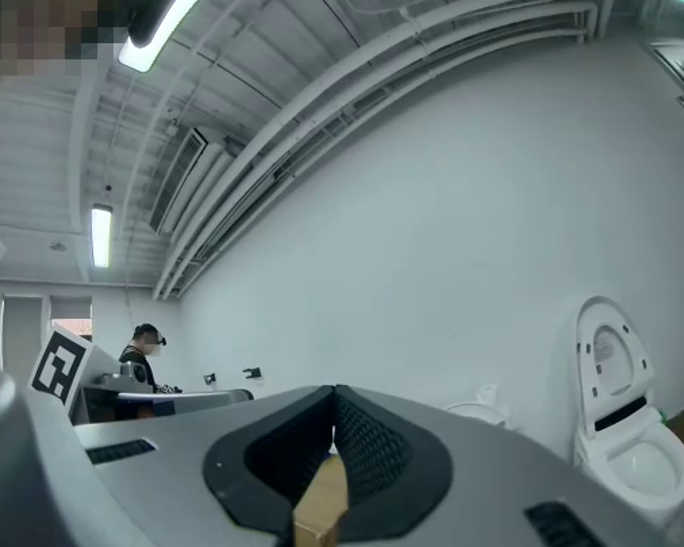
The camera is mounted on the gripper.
Guess how far the spot at pixel (249, 126) is from the lens. I need it in cm. A rough figure will do. Spell it out. -> one hundred forty-four centimetres
Guess how far the spot at pixel (187, 388) is from the lens. I need it in cm. A rough figure will do. Spell it out. -> two hundred forty-nine centimetres
Guess how far the spot at pixel (229, 228) is from the lens. I need it in cm. A rough figure will do. Spell it out. -> two hundred eleven centimetres
Guess how far the spot at pixel (208, 201) is from the lens. I need it in cm. A rough figure will do. Spell it out. -> one hundred fifty-five centimetres
Guess how far the spot at pixel (264, 315) is from the lens. I need it in cm. A rough figure will do. Spell it out. -> one hundred seventy-six centimetres
Guess how far the spot at pixel (392, 357) is from the lens. I need it in cm. A rough figure will do. Spell it out. -> one hundred eleven centimetres
The spot at pixel (448, 155) — depth? I need it in cm. A rough figure will do. Spell it out. -> one hundred five centimetres
Distance from the spot at pixel (448, 155) to the spot at pixel (187, 388)? I need it in cm. A rough figure will do. Spell it out. -> four hundred twenty-three centimetres
